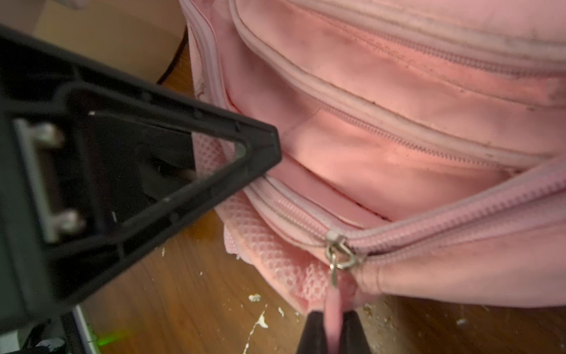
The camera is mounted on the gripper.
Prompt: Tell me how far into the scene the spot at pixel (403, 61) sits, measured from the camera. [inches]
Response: 4.0 inches

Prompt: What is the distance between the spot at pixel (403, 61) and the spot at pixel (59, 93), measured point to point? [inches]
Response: 4.7 inches

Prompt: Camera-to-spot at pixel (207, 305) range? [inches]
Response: 7.9 inches

